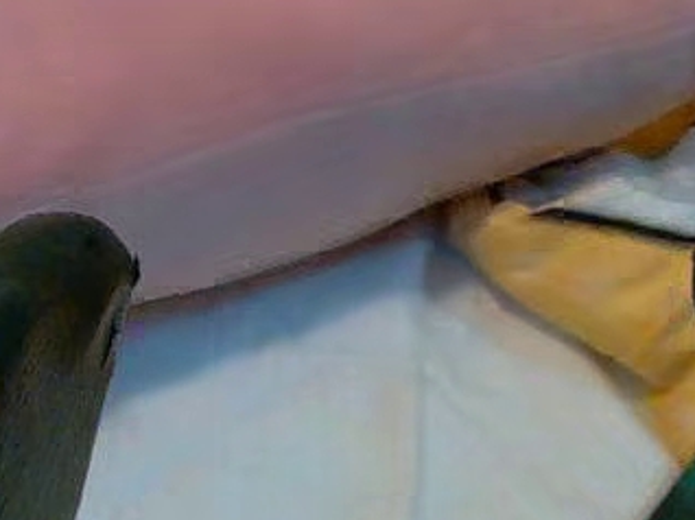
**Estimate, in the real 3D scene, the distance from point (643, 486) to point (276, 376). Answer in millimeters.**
Roughly 123 mm in a straight line.

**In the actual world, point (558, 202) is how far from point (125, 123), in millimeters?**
The distance is about 151 mm.

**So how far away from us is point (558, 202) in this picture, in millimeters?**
Estimated at 310 mm.

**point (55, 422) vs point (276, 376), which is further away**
Point (276, 376) is more distant.

